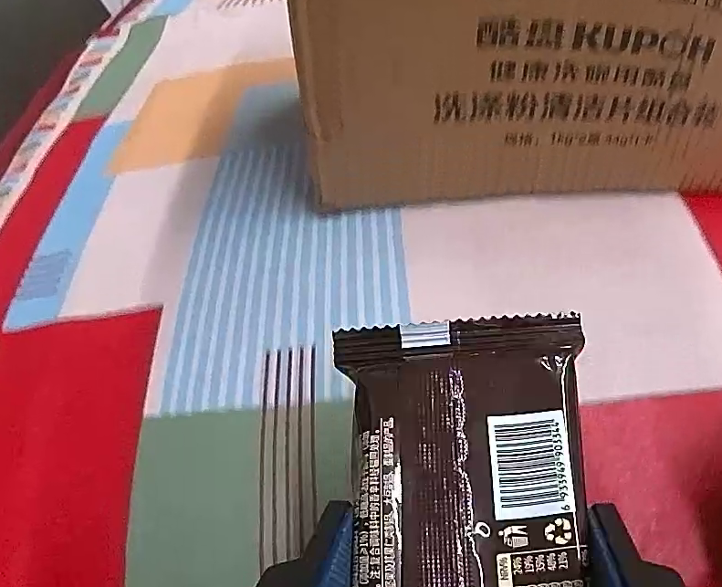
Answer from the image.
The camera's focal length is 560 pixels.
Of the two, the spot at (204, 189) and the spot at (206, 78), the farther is the spot at (206, 78).
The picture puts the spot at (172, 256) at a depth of 262 millimeters.
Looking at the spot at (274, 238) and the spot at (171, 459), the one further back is the spot at (274, 238).
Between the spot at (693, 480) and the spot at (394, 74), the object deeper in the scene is the spot at (394, 74).
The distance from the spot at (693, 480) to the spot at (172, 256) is 243 millimeters.
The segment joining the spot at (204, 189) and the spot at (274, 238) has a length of 65 millimeters.
